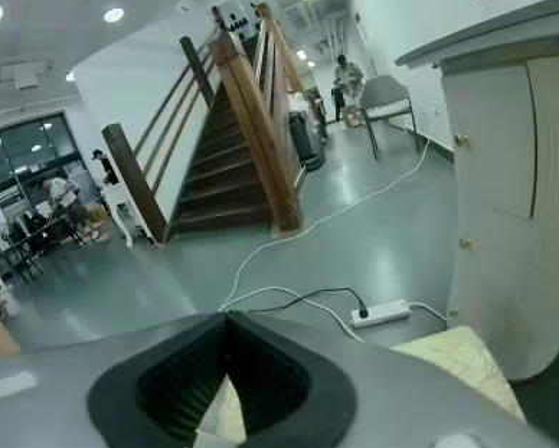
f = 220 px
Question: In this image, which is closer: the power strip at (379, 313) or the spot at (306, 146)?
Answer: power strip at (379, 313)

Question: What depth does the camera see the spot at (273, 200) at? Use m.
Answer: 1.48

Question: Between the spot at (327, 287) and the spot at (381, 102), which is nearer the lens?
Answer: spot at (327, 287)

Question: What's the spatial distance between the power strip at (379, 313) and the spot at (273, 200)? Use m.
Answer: 0.95

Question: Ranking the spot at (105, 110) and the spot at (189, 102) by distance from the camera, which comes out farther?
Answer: spot at (189, 102)

